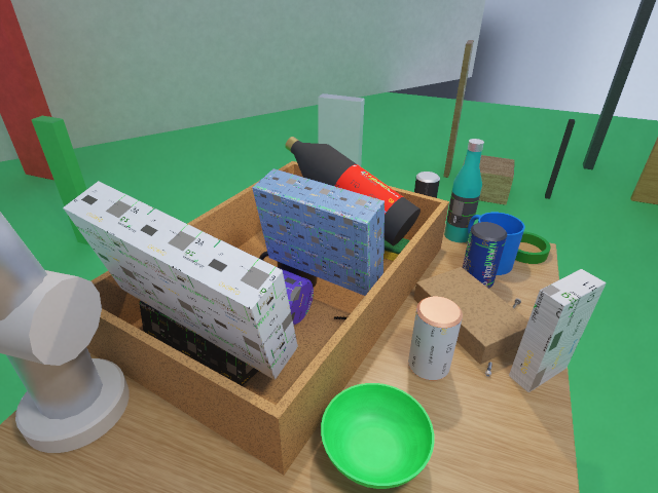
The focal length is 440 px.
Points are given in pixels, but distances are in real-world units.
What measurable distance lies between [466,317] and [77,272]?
220.6 centimetres

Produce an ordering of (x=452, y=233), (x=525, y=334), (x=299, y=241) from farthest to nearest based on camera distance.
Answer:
(x=452, y=233), (x=299, y=241), (x=525, y=334)

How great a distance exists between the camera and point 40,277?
0.495 metres

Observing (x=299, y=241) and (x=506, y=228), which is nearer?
(x=299, y=241)

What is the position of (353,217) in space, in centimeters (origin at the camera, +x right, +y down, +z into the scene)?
(3.5, -4.2, 63.4)

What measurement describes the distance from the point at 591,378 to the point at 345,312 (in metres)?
1.456

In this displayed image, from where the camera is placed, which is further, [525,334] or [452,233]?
[452,233]

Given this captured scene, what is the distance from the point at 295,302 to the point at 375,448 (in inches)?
10.28

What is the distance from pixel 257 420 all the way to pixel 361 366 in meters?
0.231

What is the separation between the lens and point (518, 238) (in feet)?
2.842

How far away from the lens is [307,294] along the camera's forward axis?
77.1 cm

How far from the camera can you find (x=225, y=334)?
57.2 cm

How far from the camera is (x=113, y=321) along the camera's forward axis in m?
0.619

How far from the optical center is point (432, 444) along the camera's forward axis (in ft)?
1.802

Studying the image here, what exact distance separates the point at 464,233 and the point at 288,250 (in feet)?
1.449

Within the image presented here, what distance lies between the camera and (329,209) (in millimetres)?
651

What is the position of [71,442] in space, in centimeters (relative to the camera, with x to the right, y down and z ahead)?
(-33.7, 25.6, 57.4)

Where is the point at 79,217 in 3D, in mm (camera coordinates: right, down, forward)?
(-315, -37, 554)

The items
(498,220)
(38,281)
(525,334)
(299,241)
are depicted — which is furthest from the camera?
(498,220)

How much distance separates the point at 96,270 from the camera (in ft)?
7.619

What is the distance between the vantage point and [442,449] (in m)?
0.592

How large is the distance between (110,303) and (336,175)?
0.460 metres

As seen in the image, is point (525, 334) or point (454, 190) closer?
point (525, 334)
